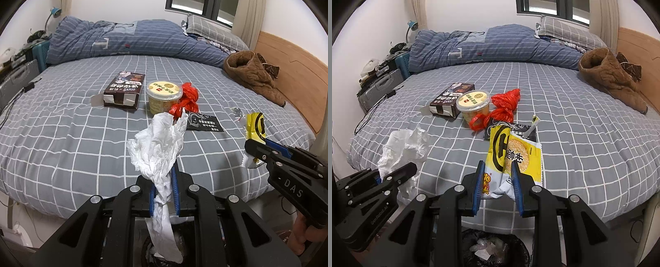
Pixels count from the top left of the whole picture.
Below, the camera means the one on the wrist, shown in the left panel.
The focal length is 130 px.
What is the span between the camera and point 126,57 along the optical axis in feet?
2.402

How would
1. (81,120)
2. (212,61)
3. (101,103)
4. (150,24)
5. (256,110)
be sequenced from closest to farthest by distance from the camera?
(81,120), (101,103), (256,110), (150,24), (212,61)

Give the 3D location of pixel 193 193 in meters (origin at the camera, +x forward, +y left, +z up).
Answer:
(0.070, -0.018, -0.036)

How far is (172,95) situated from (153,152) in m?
0.206

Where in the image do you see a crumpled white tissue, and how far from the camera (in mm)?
(159, 147), 85 mm

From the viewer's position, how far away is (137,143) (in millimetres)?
89

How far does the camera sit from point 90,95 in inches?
13.25

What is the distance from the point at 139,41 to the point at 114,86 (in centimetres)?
64.2

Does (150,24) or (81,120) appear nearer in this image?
(81,120)

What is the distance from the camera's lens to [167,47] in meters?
0.755

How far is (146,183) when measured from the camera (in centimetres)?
8.1

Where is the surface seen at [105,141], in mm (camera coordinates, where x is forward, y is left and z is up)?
(228, 114, -16)

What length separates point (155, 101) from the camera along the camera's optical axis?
0.275m

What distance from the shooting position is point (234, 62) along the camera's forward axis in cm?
64.2

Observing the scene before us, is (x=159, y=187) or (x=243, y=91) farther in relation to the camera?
(x=243, y=91)

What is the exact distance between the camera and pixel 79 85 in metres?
0.381

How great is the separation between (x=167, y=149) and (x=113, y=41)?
935 millimetres

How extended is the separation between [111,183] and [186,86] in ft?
0.976
